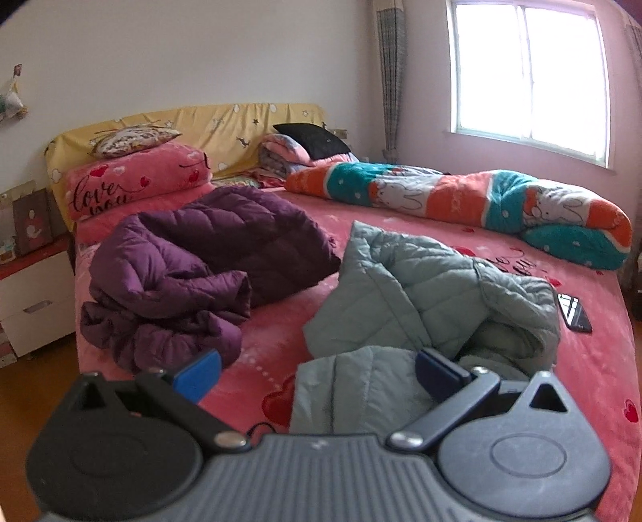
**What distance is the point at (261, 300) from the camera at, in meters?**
0.518 meters

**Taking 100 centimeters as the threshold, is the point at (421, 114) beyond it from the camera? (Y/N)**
Y

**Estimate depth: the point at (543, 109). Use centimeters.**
141.6 centimeters

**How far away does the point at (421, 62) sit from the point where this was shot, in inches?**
72.1 inches

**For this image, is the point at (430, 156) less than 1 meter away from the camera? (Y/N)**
N

